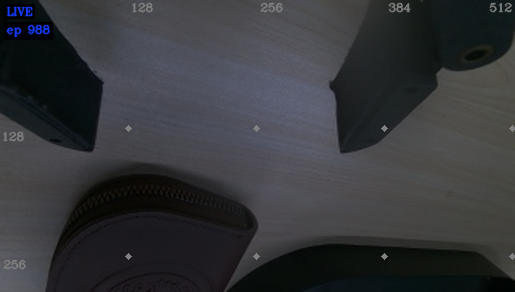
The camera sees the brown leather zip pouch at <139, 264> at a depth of 0.144m.
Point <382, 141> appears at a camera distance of 0.191m.
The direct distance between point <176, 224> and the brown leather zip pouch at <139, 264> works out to 0.026m.
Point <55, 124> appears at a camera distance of 0.077m.
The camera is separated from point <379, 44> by 0.071m.
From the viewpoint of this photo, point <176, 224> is 0.141m away.
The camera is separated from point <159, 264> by 0.147m.
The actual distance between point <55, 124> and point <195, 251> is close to 0.093m.
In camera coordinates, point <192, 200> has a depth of 0.150m.
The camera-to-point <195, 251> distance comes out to 0.151m.
